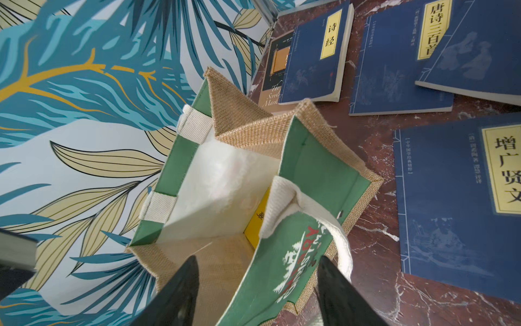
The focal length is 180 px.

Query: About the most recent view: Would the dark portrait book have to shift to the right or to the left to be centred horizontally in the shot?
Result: left
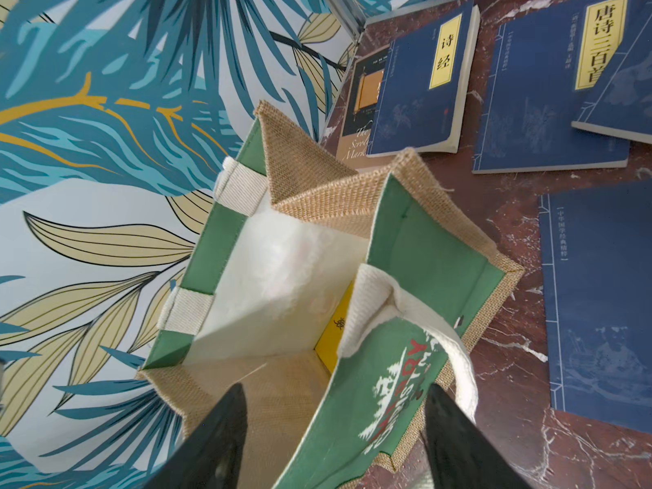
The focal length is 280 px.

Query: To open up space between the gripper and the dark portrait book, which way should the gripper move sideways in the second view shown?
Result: left
